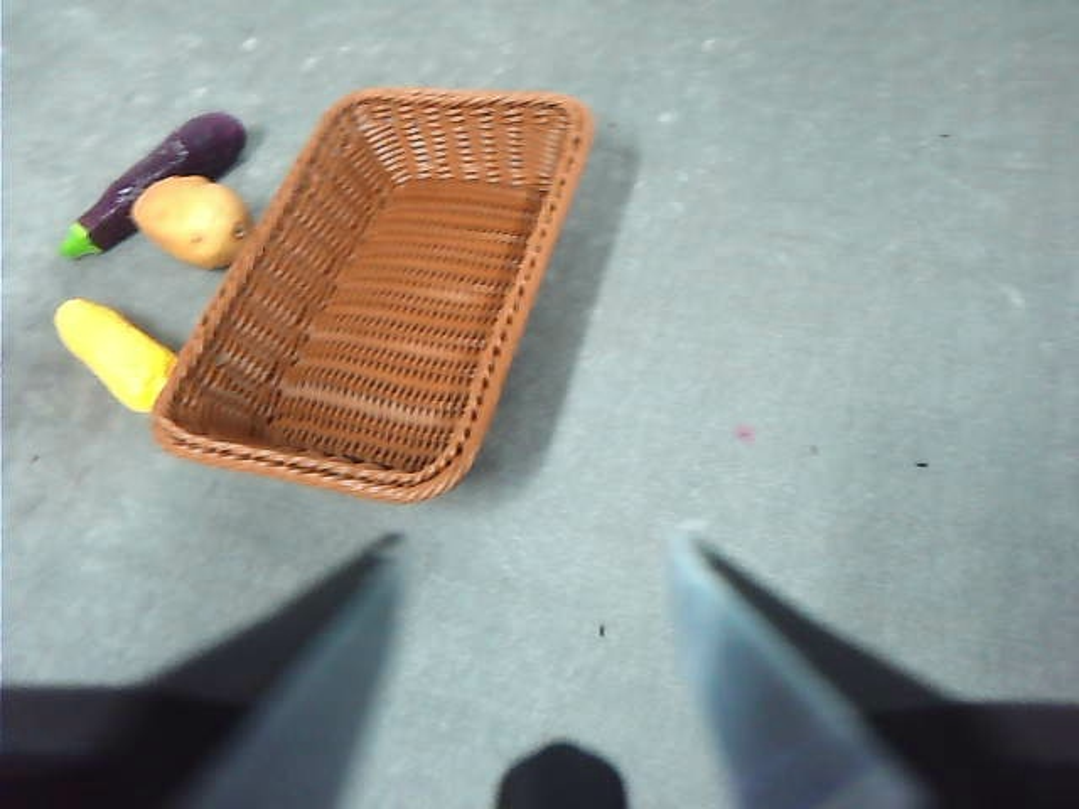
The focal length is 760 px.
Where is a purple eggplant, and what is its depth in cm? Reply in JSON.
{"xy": [204, 147], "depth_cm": 57.3}
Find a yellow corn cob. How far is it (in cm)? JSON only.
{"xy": [128, 361], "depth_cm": 47.4}
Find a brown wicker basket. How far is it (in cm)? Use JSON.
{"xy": [343, 366], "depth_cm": 47.5}
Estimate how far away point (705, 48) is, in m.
0.580
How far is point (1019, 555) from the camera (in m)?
0.365
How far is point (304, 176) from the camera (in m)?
0.491
